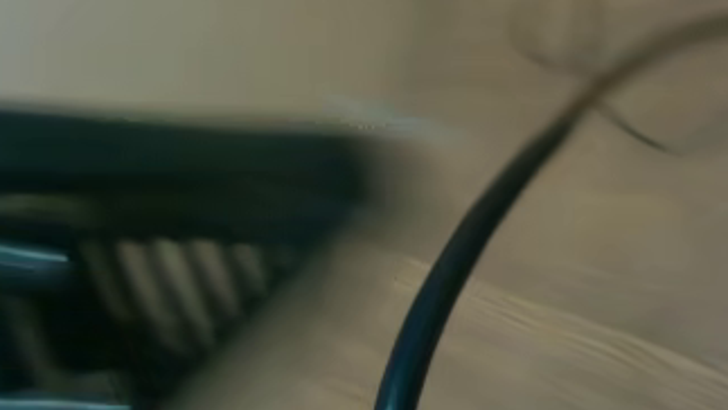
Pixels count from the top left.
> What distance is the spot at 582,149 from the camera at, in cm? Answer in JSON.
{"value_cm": 72.0}
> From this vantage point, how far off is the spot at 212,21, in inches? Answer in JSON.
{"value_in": 35.8}
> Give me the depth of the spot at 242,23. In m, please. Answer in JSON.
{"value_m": 0.926}
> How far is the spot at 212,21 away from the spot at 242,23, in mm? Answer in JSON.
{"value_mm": 37}
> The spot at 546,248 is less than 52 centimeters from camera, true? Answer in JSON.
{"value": false}
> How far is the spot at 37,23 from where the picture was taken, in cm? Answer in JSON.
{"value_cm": 81.8}
